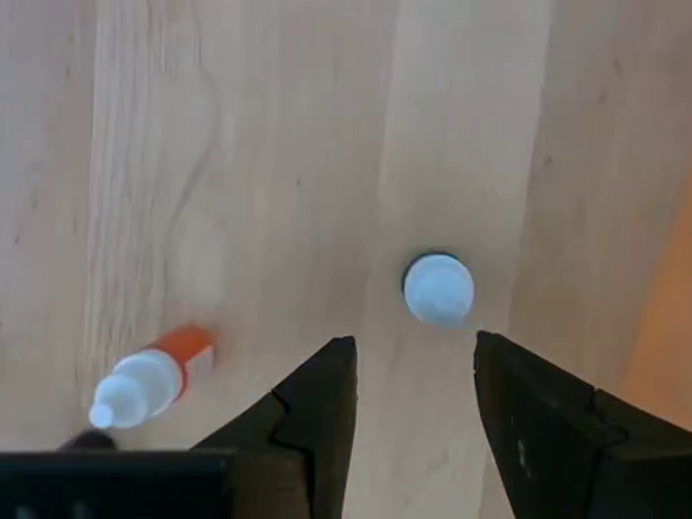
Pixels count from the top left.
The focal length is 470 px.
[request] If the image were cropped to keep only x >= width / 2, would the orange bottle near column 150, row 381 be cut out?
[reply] yes
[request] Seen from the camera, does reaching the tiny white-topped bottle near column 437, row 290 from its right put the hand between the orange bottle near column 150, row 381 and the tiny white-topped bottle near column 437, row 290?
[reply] no
